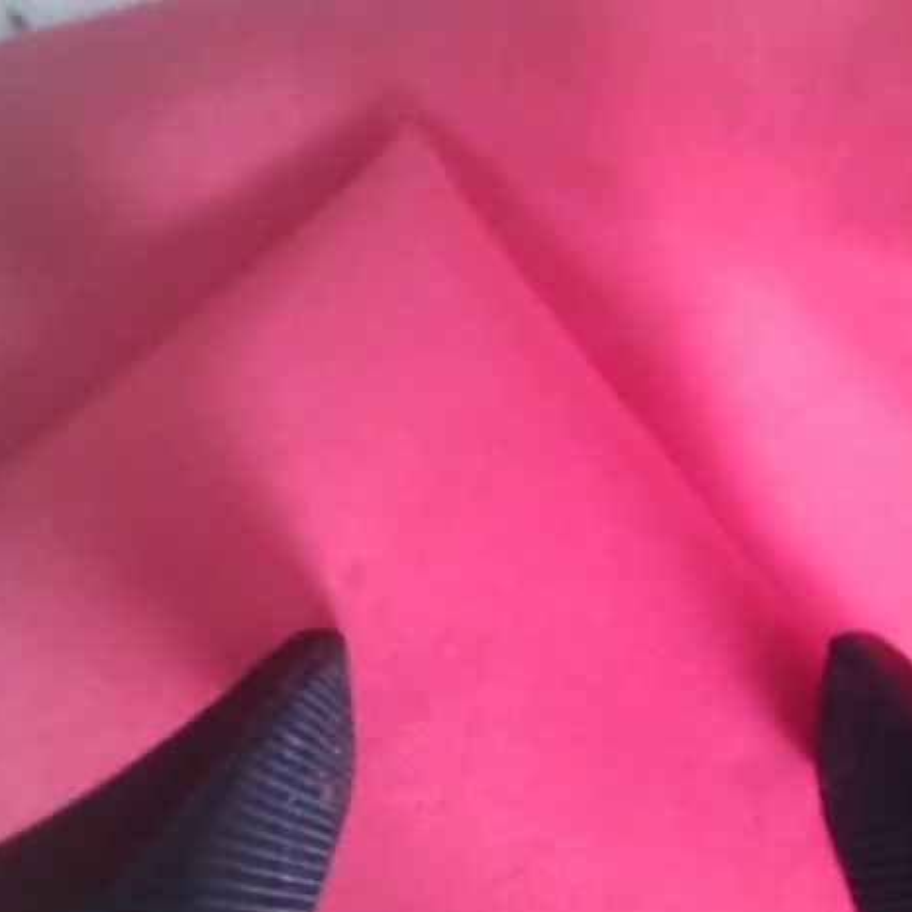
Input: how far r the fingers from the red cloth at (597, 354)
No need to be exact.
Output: That's about 5 cm.
